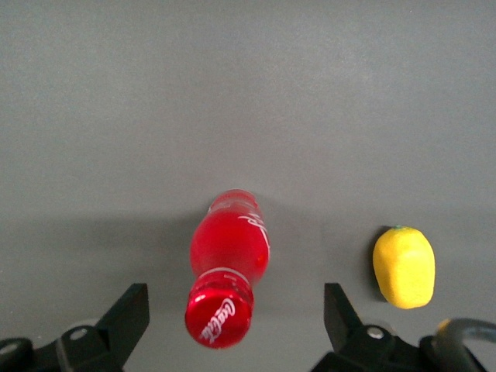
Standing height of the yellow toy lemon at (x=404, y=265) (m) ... 0.045
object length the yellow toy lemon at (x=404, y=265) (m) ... 0.077
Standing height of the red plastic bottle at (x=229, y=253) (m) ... 0.196
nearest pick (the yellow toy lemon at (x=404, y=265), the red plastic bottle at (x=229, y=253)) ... red plastic bottle
